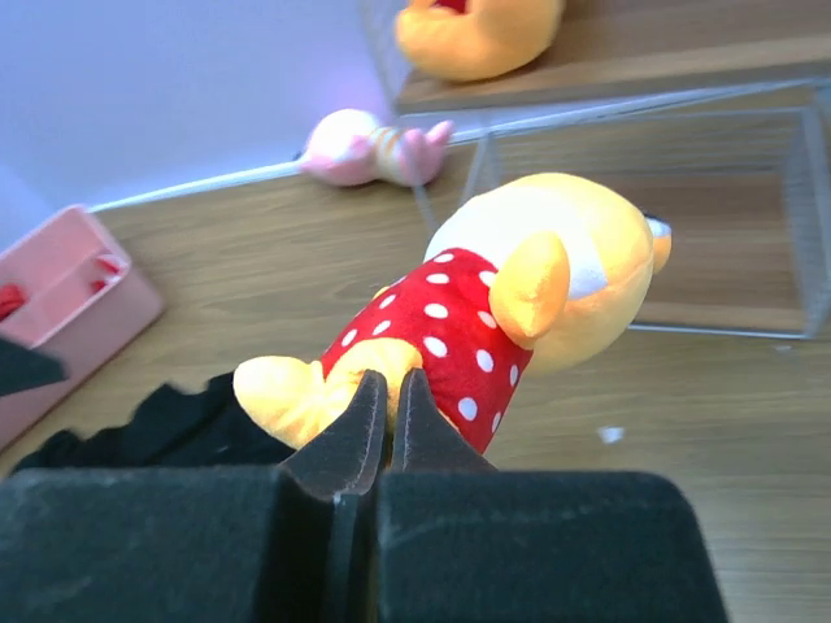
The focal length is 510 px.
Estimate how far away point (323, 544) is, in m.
0.050
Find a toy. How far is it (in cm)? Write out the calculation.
Position in the image: (353, 149)
Endpoints: (308, 142), (441, 159)
Size in the image = √((441 - 308)² + (159 - 142)²) = 134 px
Physical size ≈ 17.5 cm
Distance = focal length · physical size / size in the image = 510 · 17.5 / 134 = 66.6 cm
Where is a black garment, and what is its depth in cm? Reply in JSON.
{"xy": [177, 428], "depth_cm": 52.5}
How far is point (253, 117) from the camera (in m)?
0.720
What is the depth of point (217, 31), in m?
0.622
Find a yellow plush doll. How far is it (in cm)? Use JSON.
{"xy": [540, 269], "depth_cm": 16.1}
